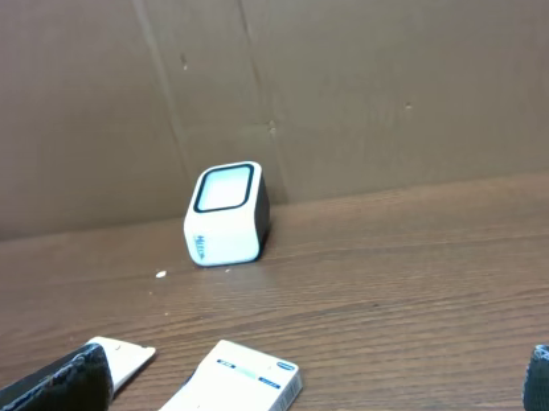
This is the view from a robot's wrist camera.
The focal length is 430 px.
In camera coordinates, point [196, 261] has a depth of 21.2 inches.
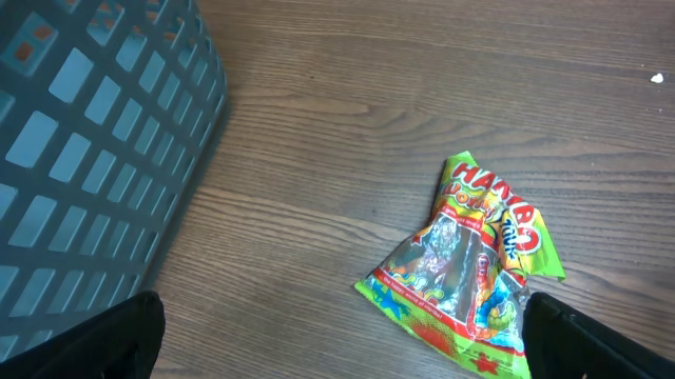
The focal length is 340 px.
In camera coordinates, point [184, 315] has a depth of 12.3 inches.
